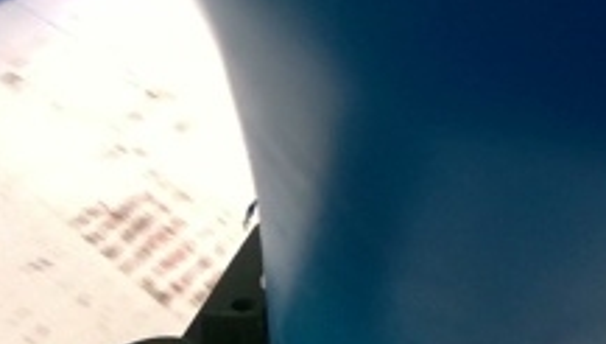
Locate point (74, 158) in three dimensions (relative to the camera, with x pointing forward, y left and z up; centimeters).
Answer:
(28.2, 9.7, 0.5)

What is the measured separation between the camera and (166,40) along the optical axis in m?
0.347

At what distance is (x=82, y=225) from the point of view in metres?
0.252

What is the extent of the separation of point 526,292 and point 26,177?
26.2cm

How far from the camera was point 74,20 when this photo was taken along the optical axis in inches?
14.57

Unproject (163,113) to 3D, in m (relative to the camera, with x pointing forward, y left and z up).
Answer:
(0.299, 0.063, 0.027)

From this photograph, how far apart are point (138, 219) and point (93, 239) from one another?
0.017m

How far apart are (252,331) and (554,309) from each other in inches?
1.63

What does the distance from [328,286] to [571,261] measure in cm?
2.5

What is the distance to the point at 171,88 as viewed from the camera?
313 mm

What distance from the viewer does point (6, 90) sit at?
325mm

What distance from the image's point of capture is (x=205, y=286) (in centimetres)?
22.2

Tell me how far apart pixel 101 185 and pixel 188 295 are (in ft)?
0.239

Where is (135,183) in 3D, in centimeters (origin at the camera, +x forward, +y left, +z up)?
(26.6, 6.8, -0.5)

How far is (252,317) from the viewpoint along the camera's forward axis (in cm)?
8.0

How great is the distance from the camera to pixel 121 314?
0.715 feet

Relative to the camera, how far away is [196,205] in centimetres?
25.3
